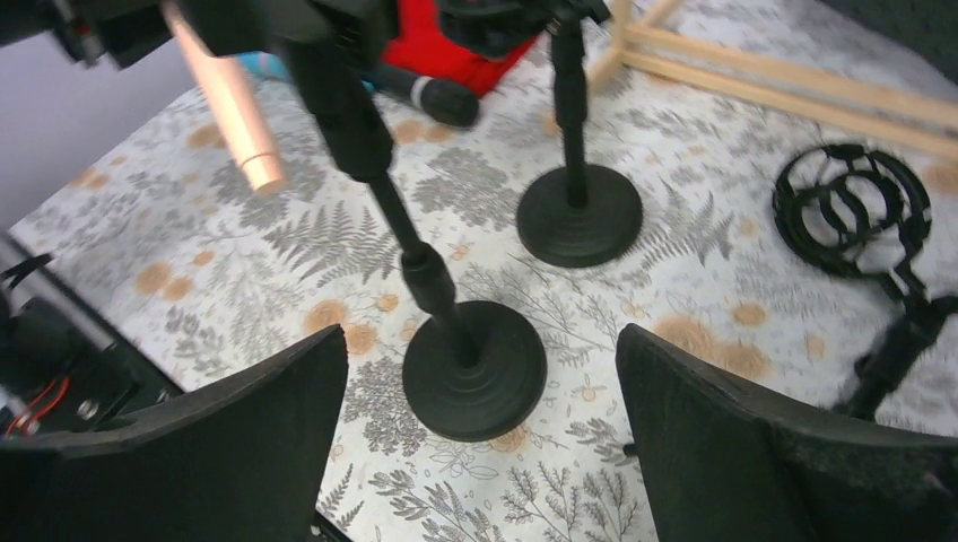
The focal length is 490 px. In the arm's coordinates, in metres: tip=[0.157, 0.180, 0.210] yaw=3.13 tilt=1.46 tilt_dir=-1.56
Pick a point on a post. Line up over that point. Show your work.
Post: pixel (389, 216)
Going straight down, the gripper lands at: (546, 476)
Gap right in the image: about -0.047 m
Gap up in the image: about 0.074 m
Image right, in the arm's axes = (cos(yaw), sin(yaw)) = (cos(3.13), sin(3.13)) = (-1.000, 0.012)
Image up, in the arm's axes = (-sin(yaw), cos(yaw)) = (-0.012, -1.000)
Move = gap right * image right + gap up * image up = -0.047 * (-1.000, 0.012) + 0.074 * (-0.012, -1.000) = (0.046, -0.075) m
Goal = tip + move = (0.157, 0.180) + (0.046, -0.075) = (0.203, 0.105) m
Distance to move = sqrt(0.046^2 + (-0.075)^2) = 0.088 m
Lined up before moving (within 0.02 m)? 0.088 >= 0.02, so no
